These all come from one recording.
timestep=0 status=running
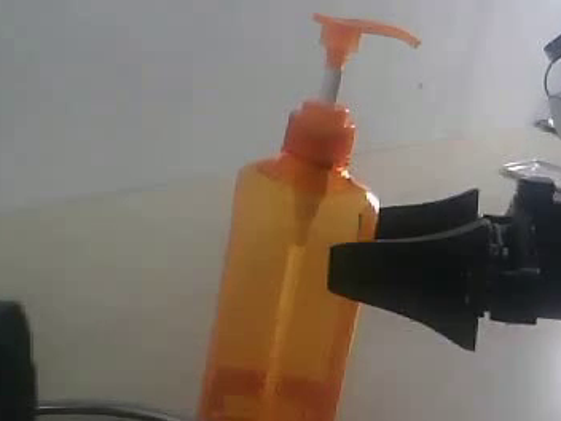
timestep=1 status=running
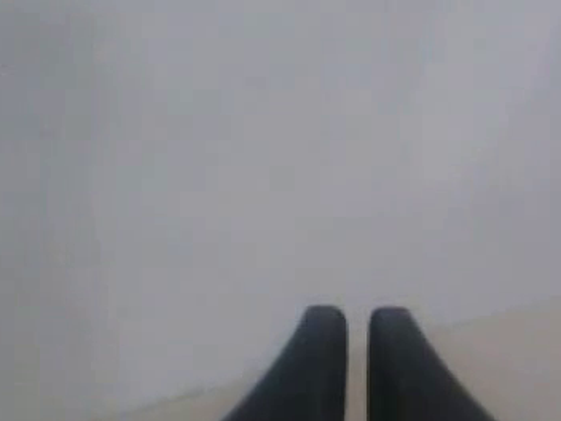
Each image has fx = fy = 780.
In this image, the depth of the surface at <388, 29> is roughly 0.726 metres.
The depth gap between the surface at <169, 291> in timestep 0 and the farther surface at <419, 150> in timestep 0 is 0.658 metres.
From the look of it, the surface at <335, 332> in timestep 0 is 0.392 metres from the camera.
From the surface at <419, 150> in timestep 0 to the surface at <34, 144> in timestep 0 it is 0.737 metres.
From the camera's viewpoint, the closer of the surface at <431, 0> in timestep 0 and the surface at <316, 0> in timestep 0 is the surface at <316, 0> in timestep 0.
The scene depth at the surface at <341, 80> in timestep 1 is 0.723 metres.
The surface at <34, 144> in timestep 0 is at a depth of 0.817 metres.
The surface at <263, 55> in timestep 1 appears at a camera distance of 0.678 metres.
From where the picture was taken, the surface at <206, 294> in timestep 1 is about 0.742 metres away.
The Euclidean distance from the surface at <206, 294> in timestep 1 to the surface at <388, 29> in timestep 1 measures 0.300 metres.
